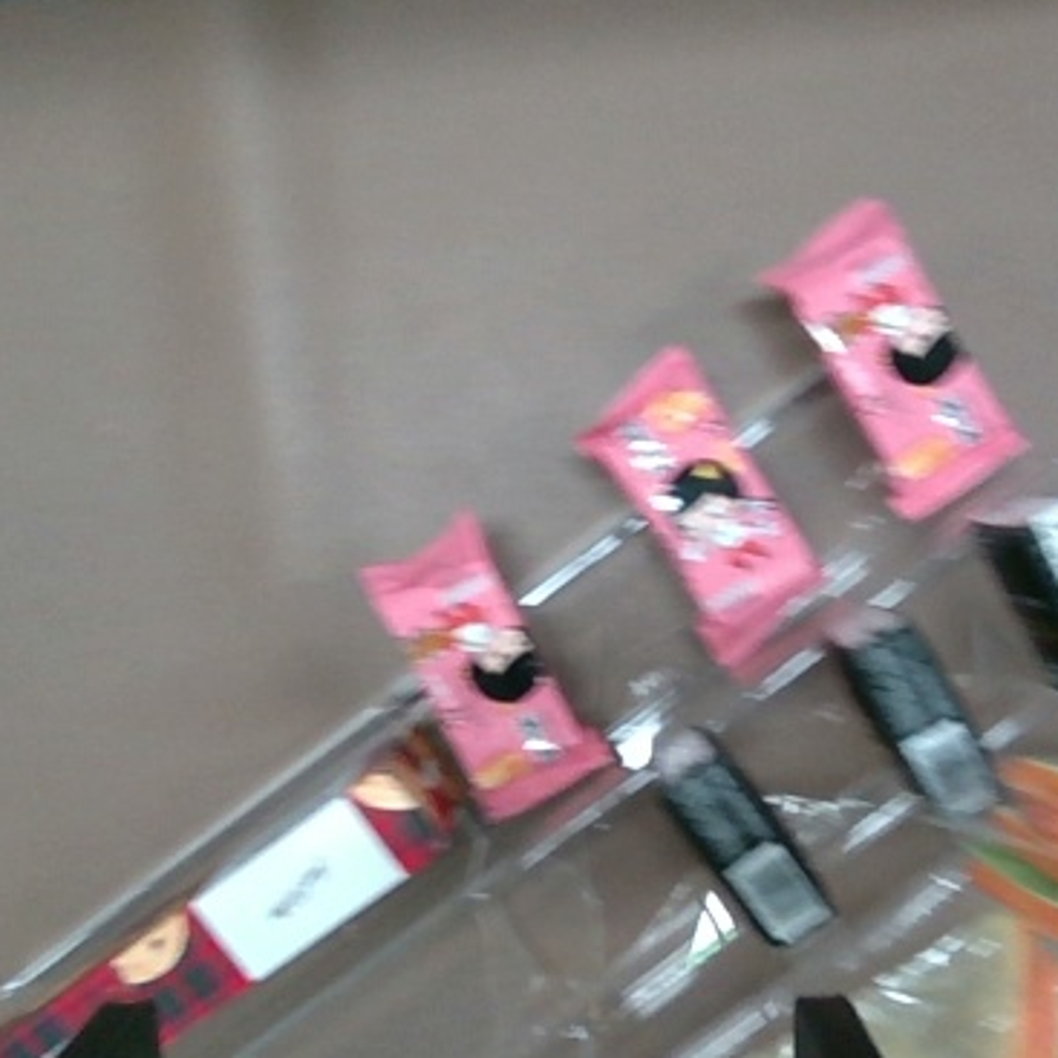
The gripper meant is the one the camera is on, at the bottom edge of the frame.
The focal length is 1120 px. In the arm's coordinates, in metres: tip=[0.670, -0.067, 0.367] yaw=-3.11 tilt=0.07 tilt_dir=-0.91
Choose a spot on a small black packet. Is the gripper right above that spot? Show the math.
Small black packet: at (713, 802)
Going straight down, the gripper lands at: (571, 702)
Offset right in the image ≈ 0.052 m
Offset up in the image ≈ -0.026 m
Image right, in the arm's axes = (cos(yaw), sin(yaw)) = (cos(-3.11), sin(-3.11)) = (-1.000, -0.032)
Image up, in the arm's axes = (-sin(yaw), cos(yaw)) = (0.032, -1.000)
Move = offset right × image right + offset up × image up = 0.052 × (-1.000, -0.032) + (-0.026) × (0.032, -1.000) = (-0.053, 0.024) m
Target = tip + move = (0.670, -0.067) + (-0.053, 0.024) = (0.617, -0.043) m
Length of the move = √((-0.053)² + 0.024²) = 0.058 m
Lined up (within 0.02 m)? 0.058 ≥ 0.02, so no
